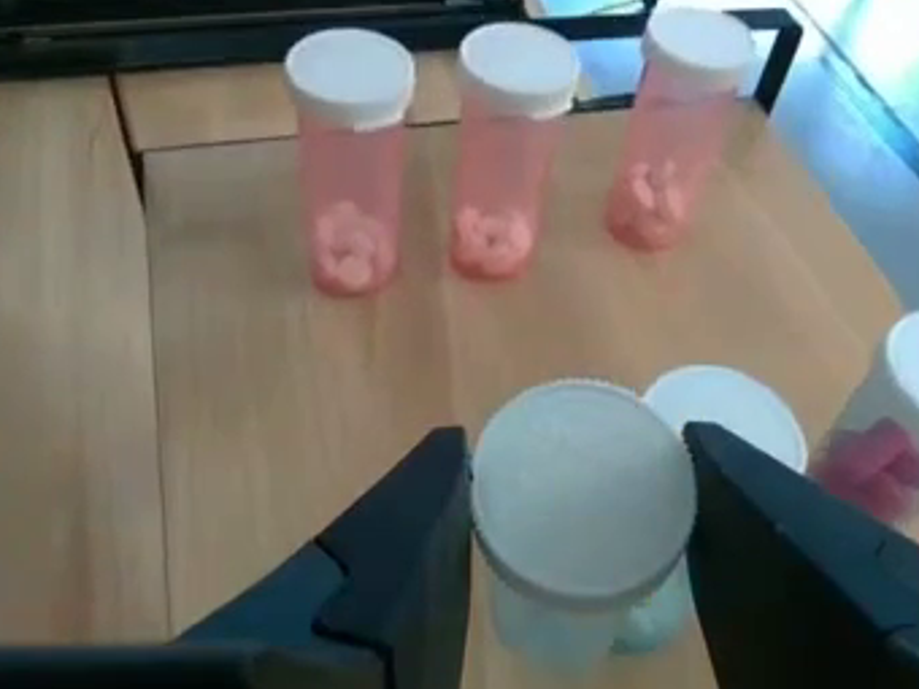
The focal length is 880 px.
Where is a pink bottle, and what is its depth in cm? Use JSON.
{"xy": [350, 66], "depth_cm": 18.1}
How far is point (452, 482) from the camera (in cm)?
8.8
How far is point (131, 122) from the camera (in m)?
0.47
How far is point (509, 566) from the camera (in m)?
0.09
